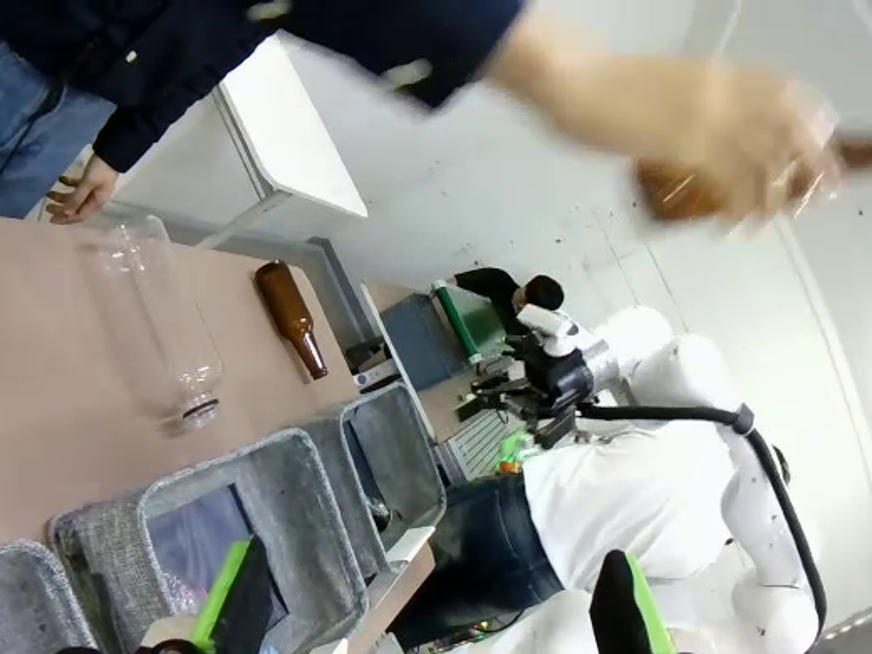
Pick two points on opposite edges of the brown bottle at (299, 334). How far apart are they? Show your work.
Real size ≈ 18.5 cm
Edges: (267, 265), (319, 376)
Size in the image = √((319 - 267)² + (376 - 265)²) = 123 px
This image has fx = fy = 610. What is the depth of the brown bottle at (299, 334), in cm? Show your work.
Depth = focal length · real size / size in the image = 610 · 18.5 / 123 = 91.7 cm
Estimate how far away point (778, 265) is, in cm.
243.2
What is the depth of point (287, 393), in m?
0.856
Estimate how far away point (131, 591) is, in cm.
39.3
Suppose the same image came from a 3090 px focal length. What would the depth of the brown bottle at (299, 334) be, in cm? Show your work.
Depth = focal length · real size / size in the image = 3090 · 18.5 / 123 = 464.8 cm
